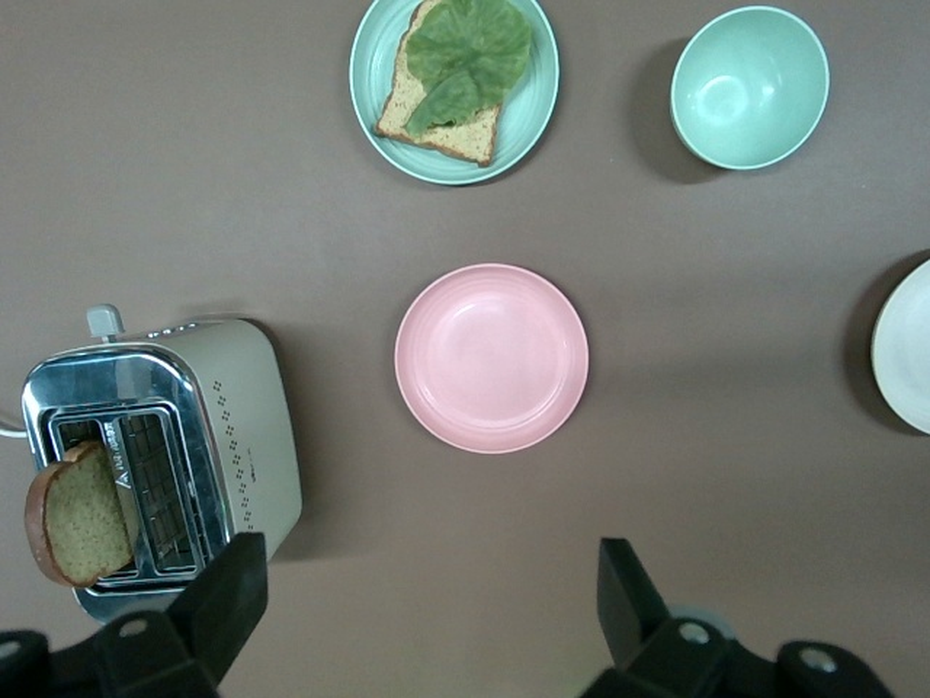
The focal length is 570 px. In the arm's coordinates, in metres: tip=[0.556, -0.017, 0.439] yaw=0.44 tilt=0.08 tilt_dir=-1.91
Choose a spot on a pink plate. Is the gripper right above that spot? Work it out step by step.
Pink plate: at (491, 345)
Spot straight below the gripper: (484, 352)
Error right in the image ~ 0.008 m
Error up in the image ~ 0.007 m
Image right, in the arm's axes = (cos(yaw), sin(yaw)) = (cos(0.44), sin(0.44)) = (0.905, 0.426)
Image up, in the arm's axes = (-sin(yaw), cos(yaw)) = (-0.426, 0.905)
Move = error right * image right + error up * image up = 0.008 * (0.905, 0.426) + 0.007 * (-0.426, 0.905) = (0.004, 0.010) m
Goal = tip + move = (0.556, -0.017) + (0.004, 0.010) = (0.560, -0.007) m
Distance to move = sqrt(0.004**2 + 0.010**2) = 0.011 m
Lined up (within 0.02 m)? 0.011 < 0.02, so yes
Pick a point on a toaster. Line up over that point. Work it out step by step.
Toaster: at (185, 406)
Spot straight below the gripper: (484, 352)
Error right in the image ~ -0.231 m
Error up in the image ~ -0.014 m
Image right, in the arm's axes = (cos(yaw), sin(yaw)) = (cos(0.44), sin(0.44)) = (0.905, 0.426)
Image up, in the arm's axes = (-sin(yaw), cos(yaw)) = (-0.426, 0.905)
Move = error right * image right + error up * image up = -0.231 * (0.905, 0.426) + (-0.014) * (-0.426, 0.905) = (-0.203, -0.111) m
Goal = tip + move = (0.556, -0.017) + (-0.203, -0.111) = (0.353, -0.128) m
Distance to move = sqrt((-0.203)**2 + (-0.111)**2) = 0.231 m
Already lined up (within 0.02 m)? 0.231 >= 0.02, so no
